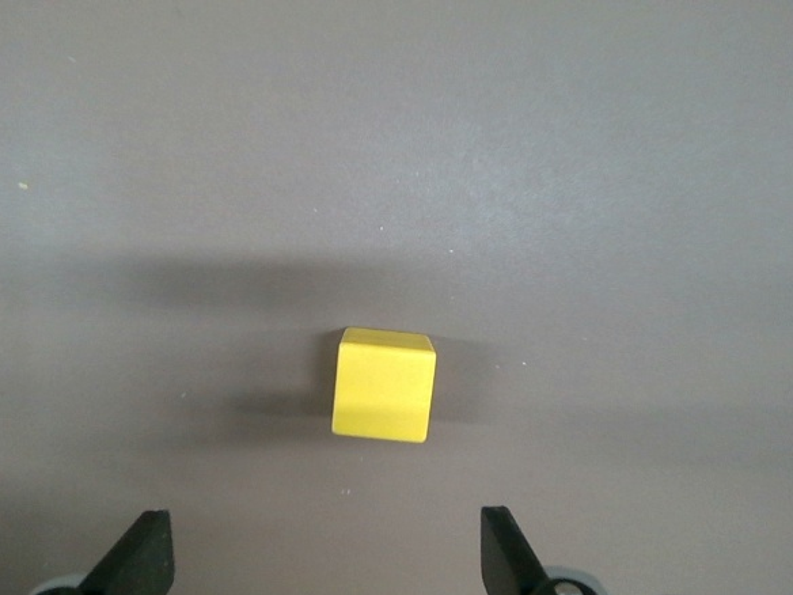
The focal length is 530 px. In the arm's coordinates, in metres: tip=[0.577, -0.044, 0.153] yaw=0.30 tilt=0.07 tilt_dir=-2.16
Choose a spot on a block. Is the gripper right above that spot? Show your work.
Block: at (386, 383)
Going straight down, the gripper lands at: (350, 408)
Offset right in the image ≈ 0.018 m
Offset up in the image ≈ 0.014 m
Image right, in the arm's axes = (cos(yaw), sin(yaw)) = (cos(0.30), sin(0.30)) = (0.955, 0.296)
Image up, in the arm's axes = (-sin(yaw), cos(yaw)) = (-0.296, 0.955)
Move = offset right × image right + offset up × image up = 0.018 × (0.955, 0.296) + 0.014 × (-0.296, 0.955) = (0.013, 0.019) m
Goal = tip + move = (0.577, -0.044) + (0.013, 0.019) = (0.590, -0.025) m
Length of the move = √(0.013² + 0.019²) = 0.023 m
Lined up (within 0.02 m)? 0.023 ≥ 0.02, so no
